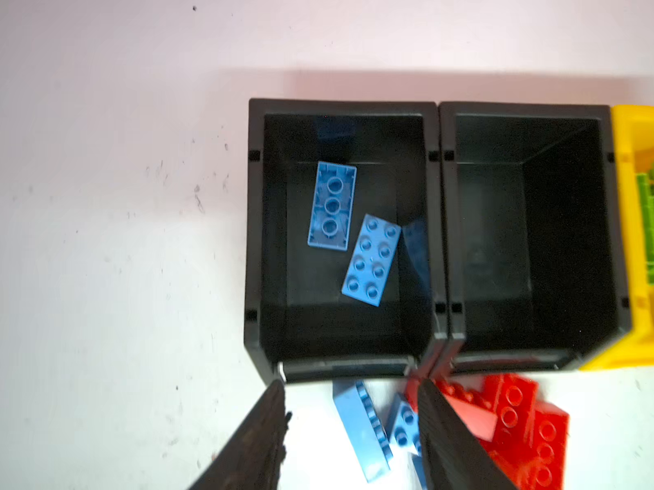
**After mirroring the image top-to-bottom, on which side of the gripper, left or right, would the blue lego at pixel <402, 426> sit?
A. left B. right**
B

**To drag a selection box from the center of the studs-up blue brick at pixel <363, 283> to the center of the blue lego at pixel <402, 426> in top-origin pixel coordinates, would the y displacement be negative or positive?
A. positive B. negative**
A

